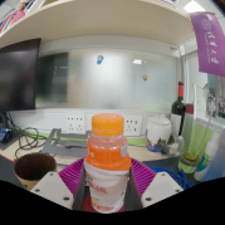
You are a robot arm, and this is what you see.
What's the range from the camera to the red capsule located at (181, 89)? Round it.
15 inches
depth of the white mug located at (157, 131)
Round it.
14 inches
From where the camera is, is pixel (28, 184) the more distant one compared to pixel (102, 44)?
No
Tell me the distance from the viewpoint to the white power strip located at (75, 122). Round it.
17 inches
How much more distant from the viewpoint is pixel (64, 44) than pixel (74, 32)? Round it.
2 inches
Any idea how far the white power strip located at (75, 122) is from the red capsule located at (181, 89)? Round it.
18 inches
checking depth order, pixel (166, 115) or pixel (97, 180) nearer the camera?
Pixel (97, 180)
